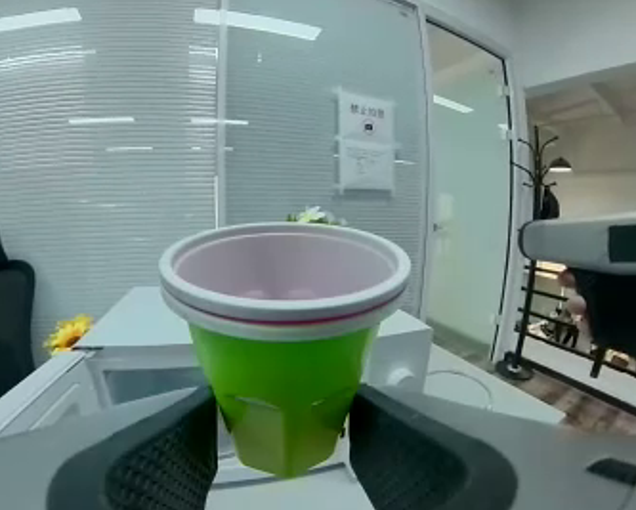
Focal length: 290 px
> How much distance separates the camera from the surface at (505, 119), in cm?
From where the picture was taken, the surface at (505, 119) is about 190.3 cm away.
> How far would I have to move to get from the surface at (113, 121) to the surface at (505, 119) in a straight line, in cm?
The direct distance between the surface at (113, 121) and the surface at (505, 119) works out to 248.8 cm.
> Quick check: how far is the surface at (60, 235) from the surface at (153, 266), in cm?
The segment joining the surface at (60, 235) and the surface at (153, 266) has a length of 40.8 cm.
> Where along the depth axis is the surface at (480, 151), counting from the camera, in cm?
Relative to the camera, the surface at (480, 151) sits at a depth of 180.3 cm.
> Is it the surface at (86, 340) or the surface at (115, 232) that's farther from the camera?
Comparing how far the surface at (86, 340) and the surface at (115, 232) are from the camera, the farther is the surface at (115, 232).
